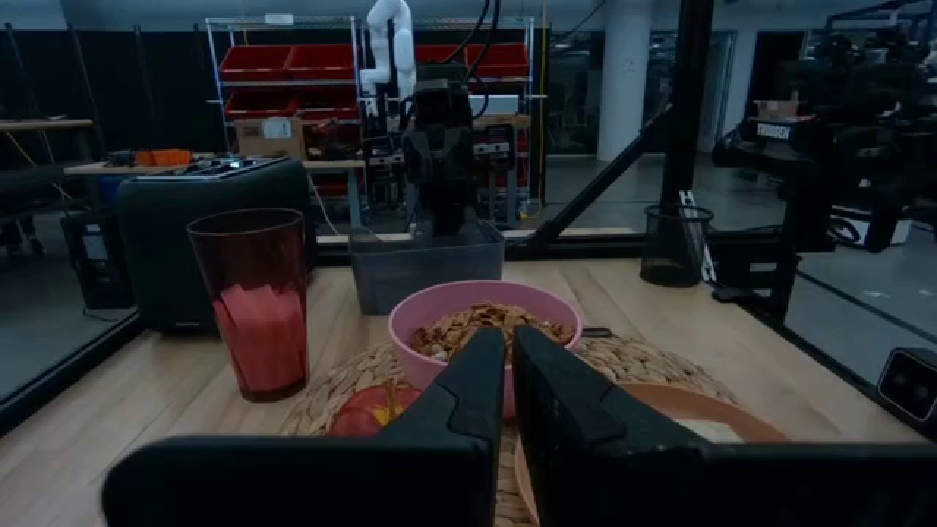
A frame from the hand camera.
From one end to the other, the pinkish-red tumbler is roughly 0.172 metres.
